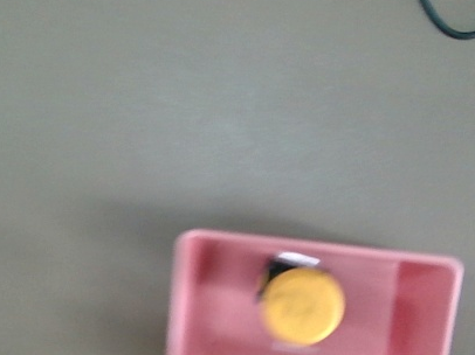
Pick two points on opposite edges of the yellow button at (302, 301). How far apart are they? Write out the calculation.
Physical size ≈ 3.8 cm
Edge pixels: (302, 269), (302, 345)
Size in pixels = 345 - 269 = 76 px
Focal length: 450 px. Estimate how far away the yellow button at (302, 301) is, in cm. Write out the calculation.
Depth = focal length * physical size / size in pixels = 450 * 3.8 / 76 = 22.5 cm
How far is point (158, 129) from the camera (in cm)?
31.0
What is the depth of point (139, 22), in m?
0.30
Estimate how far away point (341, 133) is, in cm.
29.5
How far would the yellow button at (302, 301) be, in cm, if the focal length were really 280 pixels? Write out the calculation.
Depth = focal length * physical size / size in pixels = 280 * 3.8 / 76 = 14.0 cm
